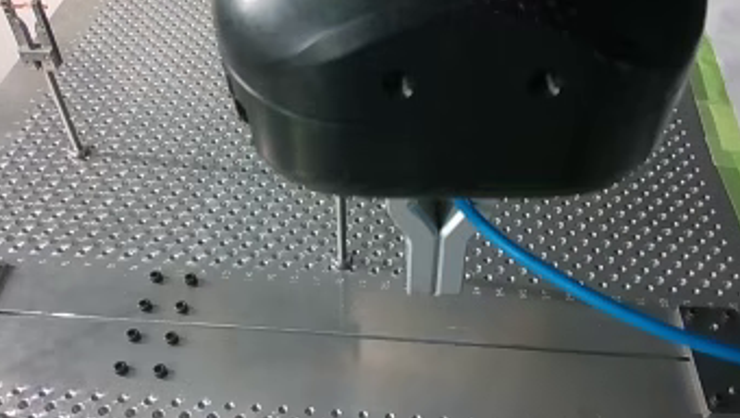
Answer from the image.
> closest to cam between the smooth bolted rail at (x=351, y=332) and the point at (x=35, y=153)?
The smooth bolted rail at (x=351, y=332) is closest.
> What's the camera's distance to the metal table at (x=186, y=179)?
Looks like 66.5 centimeters.
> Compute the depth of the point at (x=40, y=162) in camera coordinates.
That's 67.8 centimeters.
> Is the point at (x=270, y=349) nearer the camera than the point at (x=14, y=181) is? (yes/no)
yes
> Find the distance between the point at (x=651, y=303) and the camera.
56.2 centimeters or so.
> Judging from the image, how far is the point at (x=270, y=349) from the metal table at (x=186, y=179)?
The distance is about 22.2 centimeters.
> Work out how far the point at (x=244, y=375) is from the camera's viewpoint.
Estimated at 51.2 centimeters.
